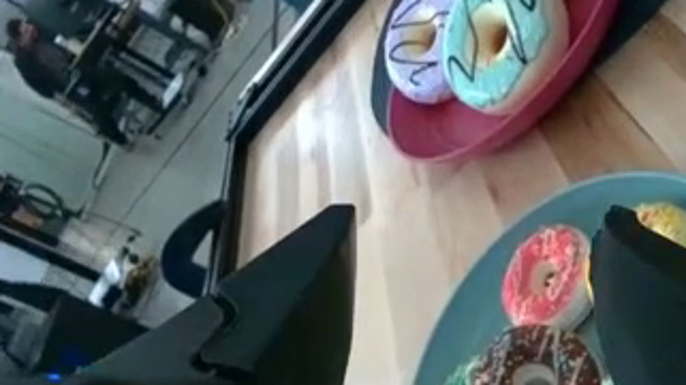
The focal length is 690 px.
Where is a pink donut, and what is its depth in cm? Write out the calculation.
Position in the image: (548, 300)
Endpoints: (547, 227), (547, 324)
Span in the image = 324 − 227 = 97 px
Physical span ≈ 4.3 cm
Distance from the camera = focal length × physical span ÷ span in the image = 690 × 4.3 ÷ 97 = 30.6 cm
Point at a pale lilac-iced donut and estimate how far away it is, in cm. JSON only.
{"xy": [413, 33], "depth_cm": 47.6}
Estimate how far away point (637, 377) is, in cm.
8.8
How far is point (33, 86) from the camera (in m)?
4.593
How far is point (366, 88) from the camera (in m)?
0.630
